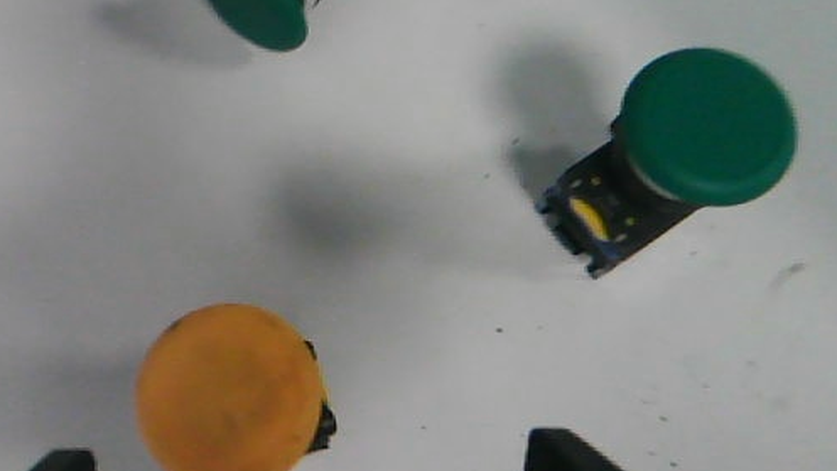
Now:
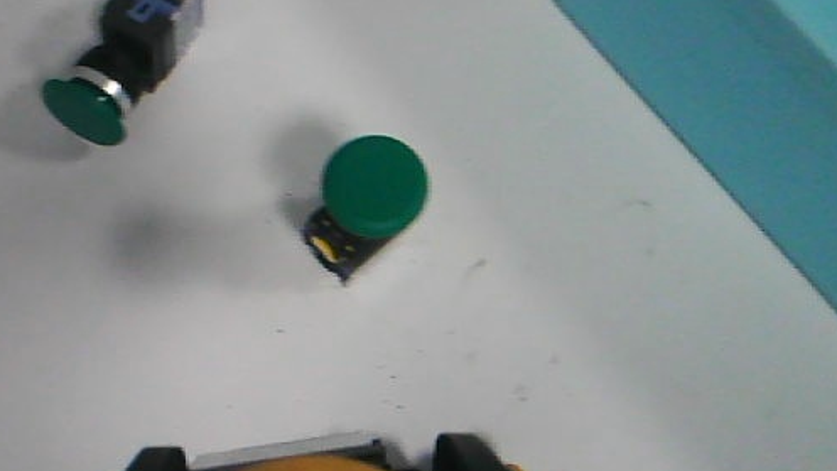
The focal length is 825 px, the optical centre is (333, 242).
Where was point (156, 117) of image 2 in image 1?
[340, 23]
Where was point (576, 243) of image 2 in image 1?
out of view
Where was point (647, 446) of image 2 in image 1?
out of view
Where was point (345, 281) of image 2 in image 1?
[596, 270]
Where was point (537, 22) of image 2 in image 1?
out of view
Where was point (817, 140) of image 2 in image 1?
out of view
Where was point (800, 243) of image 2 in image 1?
out of view
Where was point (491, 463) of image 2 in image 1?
on the gripper
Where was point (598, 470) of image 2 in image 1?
out of view
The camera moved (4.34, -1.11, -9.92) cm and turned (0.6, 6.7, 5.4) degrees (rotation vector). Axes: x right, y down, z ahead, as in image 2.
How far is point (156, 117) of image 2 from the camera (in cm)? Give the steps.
Same point in image 1: (340, 23)
Lens distortion: small
With the camera's turn undone = (340, 23) rotated by (-0.6, -6.7, -5.4) degrees = (223, 36)
Shift in y = 36 - 117 = -81 px
Pixels from centre = 36 - 242 = -206 px
Depth = (focal length * move down - pixels from centre * move ahead) / shift = (825 * (-1.11) - (-206) * (-9.92)) / (-81) = (-915.75 - 2043.52) / (-81) = -2959.27 / (-81) = 36.5 cm
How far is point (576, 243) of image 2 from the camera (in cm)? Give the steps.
Same point in image 1: out of view, so can't triangulate
Estimated depth ≈ 36.4 cm
